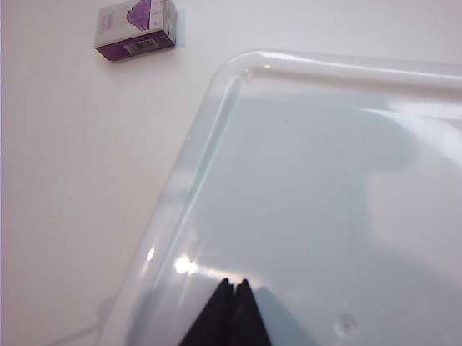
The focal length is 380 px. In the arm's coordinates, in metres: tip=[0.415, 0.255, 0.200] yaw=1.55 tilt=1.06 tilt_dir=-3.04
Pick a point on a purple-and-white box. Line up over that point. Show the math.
Purple-and-white box: pixel (135, 26)
Spot straight below the gripper: (308, 330)
Error right in the picture ≈ -0.163 m
Error up in the picture ≈ 0.265 m
Picture right, in the arm's axes = (cos(yaw), sin(yaw)) = (cos(1.55), sin(1.55)) = (0.021, 1.000)
Picture up, in the arm's axes = (-sin(yaw), cos(yaw)) = (-1.000, 0.021)
Move = error right * picture right + error up * picture up = -0.163 * (0.021, 1.000) + 0.265 * (-1.000, 0.021) = (-0.268, -0.157) m
Target = tip + move = (0.415, 0.255) + (-0.268, -0.157) = (0.147, 0.098) m
Distance to move = sqrt((-0.268)^2 + (-0.157)^2) = 0.311 m
Lined up before the move (within 0.02 m)? 0.311 >= 0.02, so no
